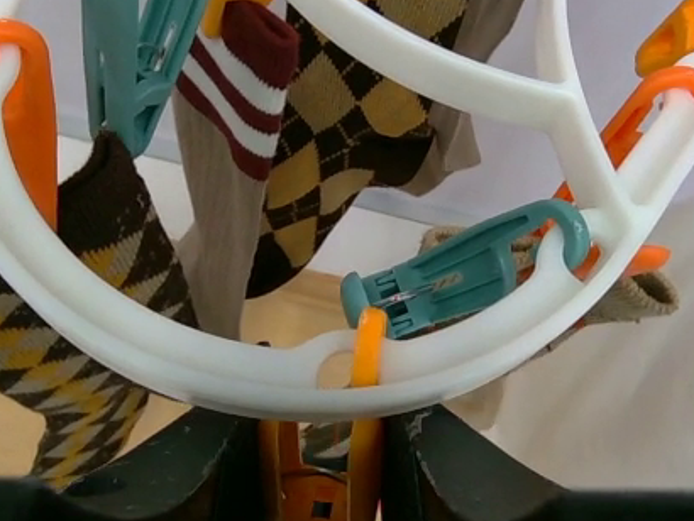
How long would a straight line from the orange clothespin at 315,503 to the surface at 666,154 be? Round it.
8 centimeters
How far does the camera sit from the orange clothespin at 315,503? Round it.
11 centimeters
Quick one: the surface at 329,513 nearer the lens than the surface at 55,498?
No
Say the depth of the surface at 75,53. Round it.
58 centimeters
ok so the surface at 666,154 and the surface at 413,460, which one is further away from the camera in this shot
The surface at 666,154
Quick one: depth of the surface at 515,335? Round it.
10 centimeters
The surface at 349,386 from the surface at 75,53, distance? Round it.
58 centimeters
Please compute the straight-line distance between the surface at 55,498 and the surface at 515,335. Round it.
7 centimeters
